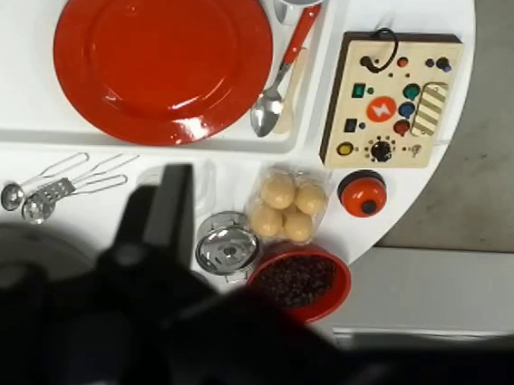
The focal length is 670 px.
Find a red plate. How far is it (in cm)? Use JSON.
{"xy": [162, 51], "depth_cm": 78.6}
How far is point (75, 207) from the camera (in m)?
0.91
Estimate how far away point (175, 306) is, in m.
0.10
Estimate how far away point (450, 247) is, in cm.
215.0
